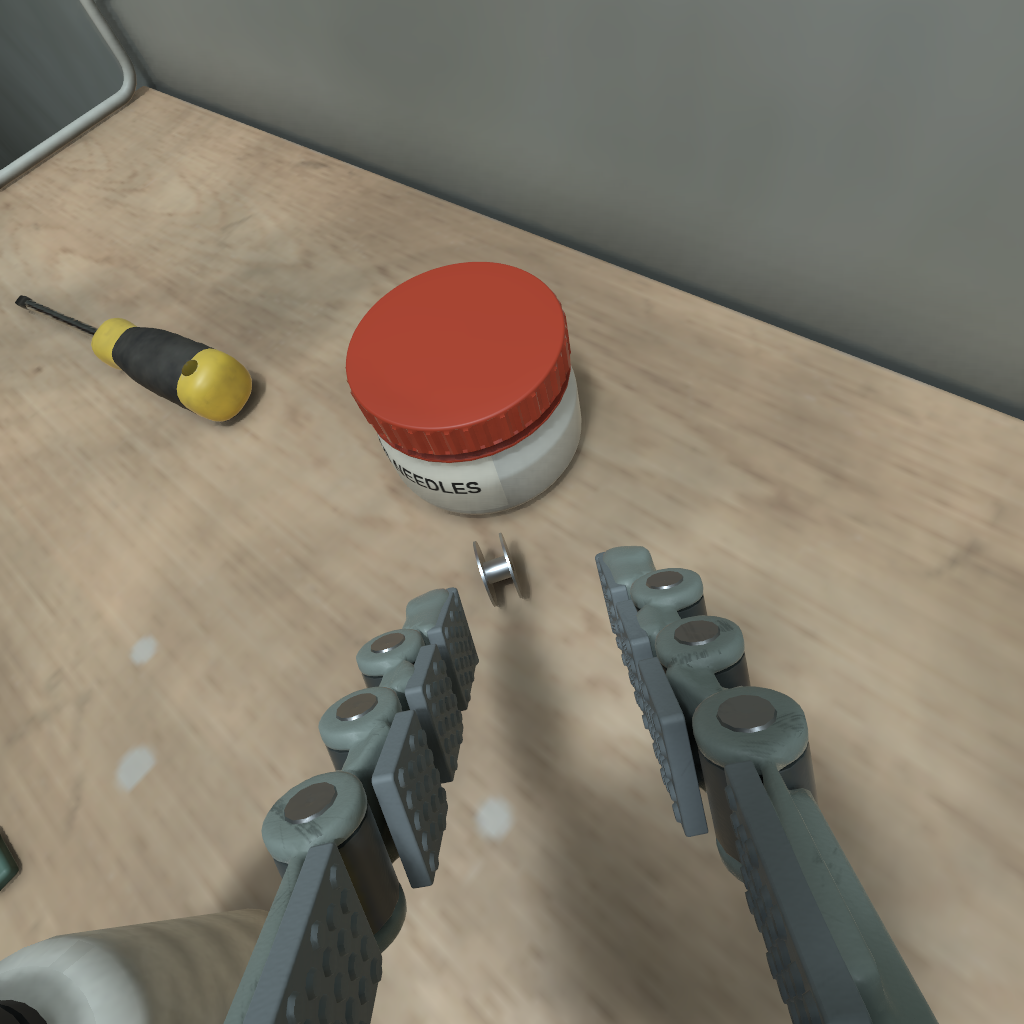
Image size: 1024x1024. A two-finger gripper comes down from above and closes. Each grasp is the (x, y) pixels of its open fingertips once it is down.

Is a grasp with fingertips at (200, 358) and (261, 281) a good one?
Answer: No

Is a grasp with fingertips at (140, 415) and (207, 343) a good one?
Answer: Yes

